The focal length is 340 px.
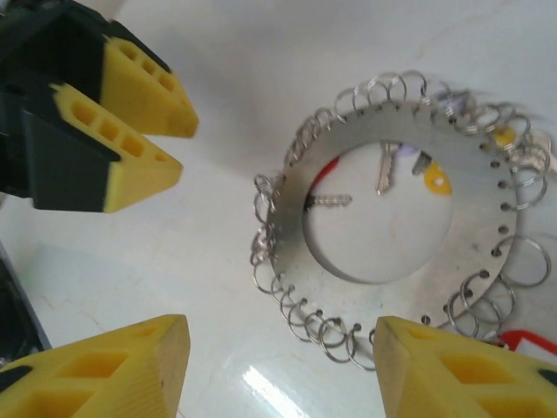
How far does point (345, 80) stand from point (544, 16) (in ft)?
0.380

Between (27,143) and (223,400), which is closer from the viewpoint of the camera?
(27,143)

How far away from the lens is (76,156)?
0.139 m

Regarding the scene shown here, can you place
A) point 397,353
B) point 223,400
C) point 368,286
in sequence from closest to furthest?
point 397,353, point 368,286, point 223,400

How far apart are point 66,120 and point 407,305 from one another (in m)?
0.176

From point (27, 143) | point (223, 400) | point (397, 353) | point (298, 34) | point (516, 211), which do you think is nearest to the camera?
point (397, 353)

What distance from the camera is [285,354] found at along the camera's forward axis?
19.9 cm

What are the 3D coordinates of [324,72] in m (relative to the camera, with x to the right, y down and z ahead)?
(0.037, -0.105, 0.263)

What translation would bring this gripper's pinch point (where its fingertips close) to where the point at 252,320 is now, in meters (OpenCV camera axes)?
(-0.017, 0.037, 0.125)

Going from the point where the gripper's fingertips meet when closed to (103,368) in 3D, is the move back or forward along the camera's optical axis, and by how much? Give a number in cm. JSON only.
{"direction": "back", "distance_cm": 2.2}

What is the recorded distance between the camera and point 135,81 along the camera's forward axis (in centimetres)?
18.5

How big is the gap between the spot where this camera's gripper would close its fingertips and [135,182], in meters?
0.102

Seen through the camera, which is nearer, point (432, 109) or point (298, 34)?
point (432, 109)

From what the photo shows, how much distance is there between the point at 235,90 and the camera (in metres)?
0.317

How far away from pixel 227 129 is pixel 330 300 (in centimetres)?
17.9

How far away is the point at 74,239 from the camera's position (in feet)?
1.251

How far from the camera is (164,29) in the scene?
451mm

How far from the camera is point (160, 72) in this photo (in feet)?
0.645

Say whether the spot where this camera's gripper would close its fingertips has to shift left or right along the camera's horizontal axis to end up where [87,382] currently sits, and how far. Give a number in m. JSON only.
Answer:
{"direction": "left", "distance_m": 0.035}

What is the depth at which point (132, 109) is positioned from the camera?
197 millimetres

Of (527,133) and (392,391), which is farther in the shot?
(527,133)

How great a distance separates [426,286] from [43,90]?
0.193 m

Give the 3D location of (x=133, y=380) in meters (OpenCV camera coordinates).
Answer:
(-0.026, 0.031, 0.061)

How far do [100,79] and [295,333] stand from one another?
18.0 cm

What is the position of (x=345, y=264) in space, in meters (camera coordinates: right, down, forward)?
(0.040, 0.032, 0.199)

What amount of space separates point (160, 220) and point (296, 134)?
146 millimetres

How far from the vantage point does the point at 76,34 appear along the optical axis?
0.171m
